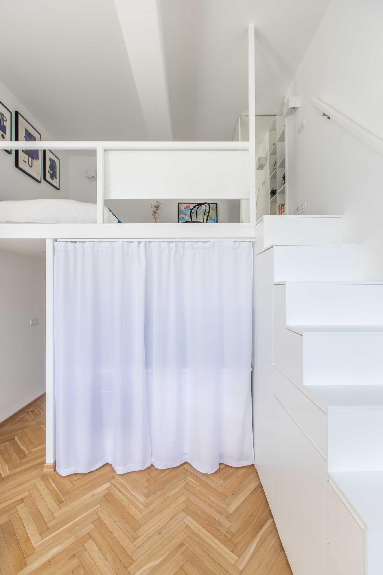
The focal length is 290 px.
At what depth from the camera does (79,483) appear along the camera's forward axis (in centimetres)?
182

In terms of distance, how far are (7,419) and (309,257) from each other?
2.81m

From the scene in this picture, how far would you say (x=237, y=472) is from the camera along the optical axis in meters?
1.90

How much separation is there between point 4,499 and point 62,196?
3.38 meters

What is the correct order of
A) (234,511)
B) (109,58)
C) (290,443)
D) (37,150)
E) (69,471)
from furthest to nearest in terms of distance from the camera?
(37,150), (109,58), (69,471), (234,511), (290,443)

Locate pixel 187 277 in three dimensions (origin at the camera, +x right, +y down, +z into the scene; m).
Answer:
(-0.03, -0.07, 1.96)

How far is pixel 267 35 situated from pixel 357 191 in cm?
149

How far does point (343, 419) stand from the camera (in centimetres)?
85

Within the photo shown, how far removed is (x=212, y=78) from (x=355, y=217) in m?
1.92

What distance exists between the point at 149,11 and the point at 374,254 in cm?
182

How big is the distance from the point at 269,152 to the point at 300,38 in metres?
1.24

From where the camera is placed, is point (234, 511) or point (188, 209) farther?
point (188, 209)

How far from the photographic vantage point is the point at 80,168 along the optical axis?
13.5 ft

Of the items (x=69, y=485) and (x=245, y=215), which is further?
(x=245, y=215)

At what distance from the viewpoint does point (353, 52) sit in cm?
168

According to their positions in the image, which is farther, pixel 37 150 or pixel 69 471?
pixel 37 150

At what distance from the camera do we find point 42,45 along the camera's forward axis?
2.25 meters

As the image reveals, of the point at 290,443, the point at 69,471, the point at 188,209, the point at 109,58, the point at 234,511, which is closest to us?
the point at 290,443

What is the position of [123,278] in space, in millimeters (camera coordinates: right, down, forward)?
(-458, -63, 1958)

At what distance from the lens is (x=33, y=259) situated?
3.03 meters

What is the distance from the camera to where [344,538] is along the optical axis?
76 cm

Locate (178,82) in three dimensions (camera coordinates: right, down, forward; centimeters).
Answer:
(-12, -190, 268)

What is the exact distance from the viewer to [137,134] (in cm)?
358
